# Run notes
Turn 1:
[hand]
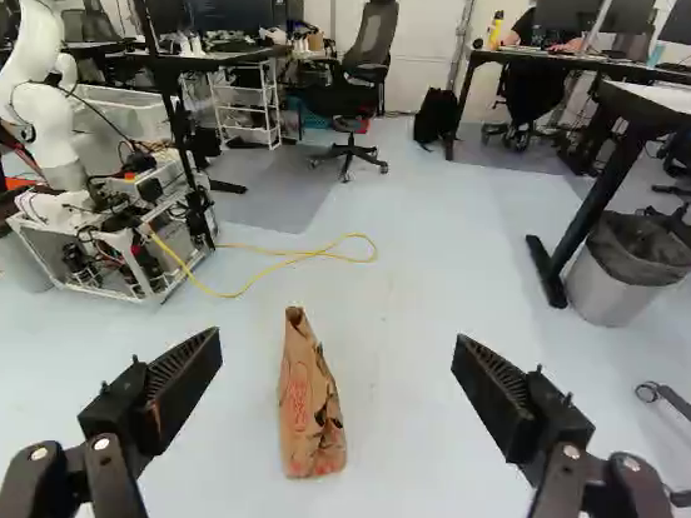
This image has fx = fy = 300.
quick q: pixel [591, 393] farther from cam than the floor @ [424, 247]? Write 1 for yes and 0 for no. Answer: 0
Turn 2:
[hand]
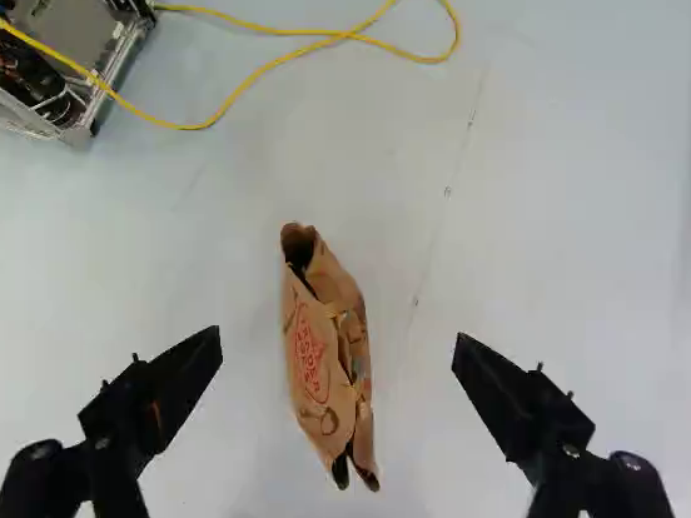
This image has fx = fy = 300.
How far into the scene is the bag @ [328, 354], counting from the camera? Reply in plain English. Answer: 1.5 feet, roughly.
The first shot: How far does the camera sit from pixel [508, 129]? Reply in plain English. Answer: Its depth is about 10.4 feet.
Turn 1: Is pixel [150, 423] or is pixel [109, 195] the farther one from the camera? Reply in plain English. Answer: My answer is pixel [109, 195].
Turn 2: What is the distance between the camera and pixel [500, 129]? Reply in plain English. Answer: Roughly 2.8 feet.
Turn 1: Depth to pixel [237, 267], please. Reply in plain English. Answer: It's roughly 4.9 feet from the lens.
